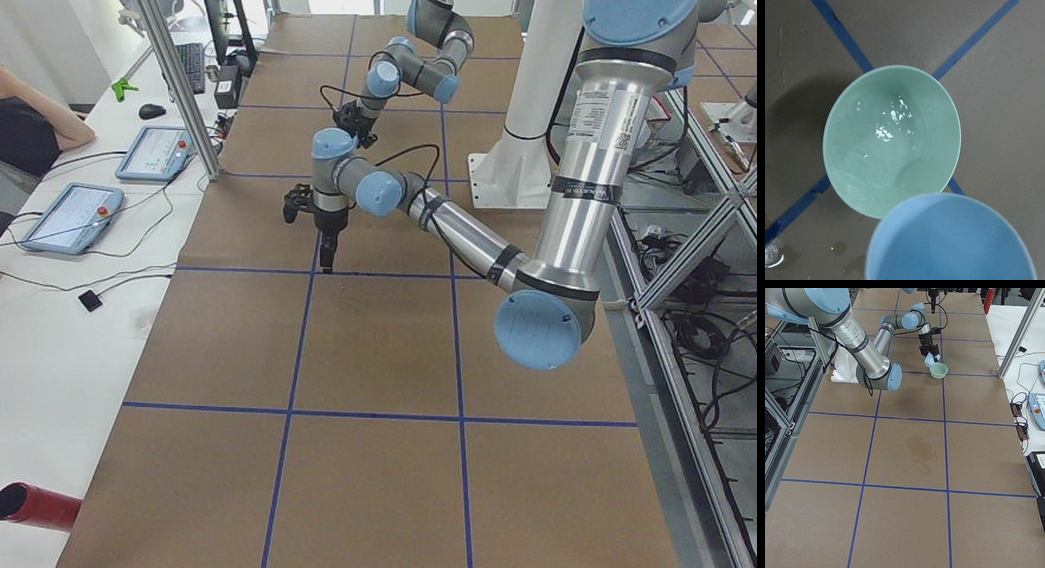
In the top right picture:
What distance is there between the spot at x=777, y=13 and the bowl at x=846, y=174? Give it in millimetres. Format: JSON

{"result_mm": 136}

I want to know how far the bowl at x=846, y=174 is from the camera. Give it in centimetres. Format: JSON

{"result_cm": 23.5}

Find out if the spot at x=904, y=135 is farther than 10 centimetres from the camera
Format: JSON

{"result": true}

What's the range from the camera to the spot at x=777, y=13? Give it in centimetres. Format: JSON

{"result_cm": 20.4}

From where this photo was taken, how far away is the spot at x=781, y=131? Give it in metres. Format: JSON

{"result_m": 0.215}

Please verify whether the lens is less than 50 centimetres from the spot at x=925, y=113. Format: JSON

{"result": true}

